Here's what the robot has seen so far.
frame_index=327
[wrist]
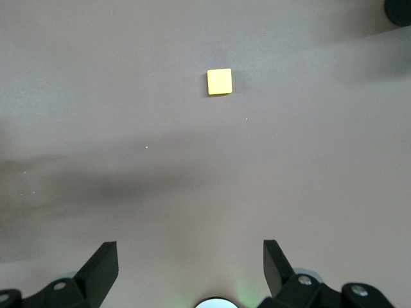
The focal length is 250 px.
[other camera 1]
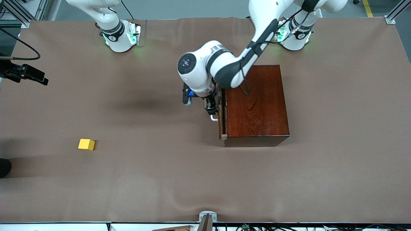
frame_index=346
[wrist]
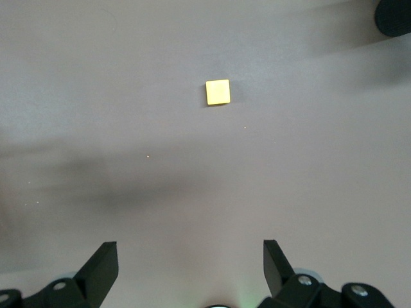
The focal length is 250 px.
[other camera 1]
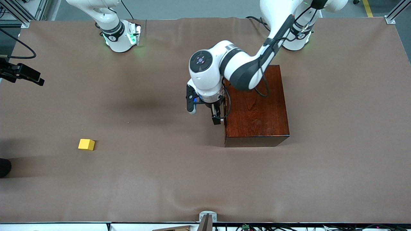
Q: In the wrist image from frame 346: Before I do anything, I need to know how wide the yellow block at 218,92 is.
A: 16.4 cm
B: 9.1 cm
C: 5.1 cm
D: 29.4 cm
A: C
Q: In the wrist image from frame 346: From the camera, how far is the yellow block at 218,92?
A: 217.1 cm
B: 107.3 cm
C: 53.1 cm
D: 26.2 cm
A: C
